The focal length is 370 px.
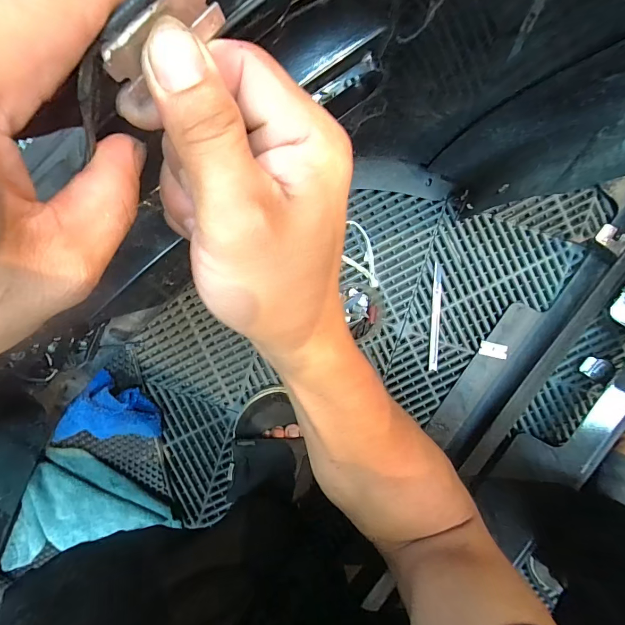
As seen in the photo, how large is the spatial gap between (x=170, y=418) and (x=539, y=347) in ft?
1.806

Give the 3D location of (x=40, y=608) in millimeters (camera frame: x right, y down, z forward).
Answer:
(-127, 138, 171)

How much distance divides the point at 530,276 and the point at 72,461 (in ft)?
2.387

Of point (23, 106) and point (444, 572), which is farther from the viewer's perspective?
point (444, 572)

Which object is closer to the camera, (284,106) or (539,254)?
(284,106)

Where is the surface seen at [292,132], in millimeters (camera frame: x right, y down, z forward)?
(-7, -62, 127)

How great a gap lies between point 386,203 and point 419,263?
0.101m

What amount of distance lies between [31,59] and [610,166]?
36.9cm

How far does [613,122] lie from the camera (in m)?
0.301

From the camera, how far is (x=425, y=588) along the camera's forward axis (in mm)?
229

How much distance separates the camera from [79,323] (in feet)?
1.301

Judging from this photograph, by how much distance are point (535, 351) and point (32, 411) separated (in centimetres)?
66.1

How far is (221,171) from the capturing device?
0.377 feet

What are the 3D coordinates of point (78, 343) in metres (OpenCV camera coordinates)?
(-0.253, 0.034, 0.397)

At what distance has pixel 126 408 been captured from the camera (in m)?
0.519

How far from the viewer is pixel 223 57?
4.79 inches

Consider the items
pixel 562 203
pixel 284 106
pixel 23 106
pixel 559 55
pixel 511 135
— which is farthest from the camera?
pixel 562 203

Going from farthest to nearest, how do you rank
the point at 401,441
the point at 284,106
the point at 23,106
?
the point at 401,441 > the point at 284,106 > the point at 23,106

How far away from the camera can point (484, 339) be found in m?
0.539

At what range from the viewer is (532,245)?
0.532 metres

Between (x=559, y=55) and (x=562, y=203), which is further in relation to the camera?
(x=562, y=203)

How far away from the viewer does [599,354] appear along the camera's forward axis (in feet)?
1.785

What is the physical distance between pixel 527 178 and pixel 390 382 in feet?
1.044
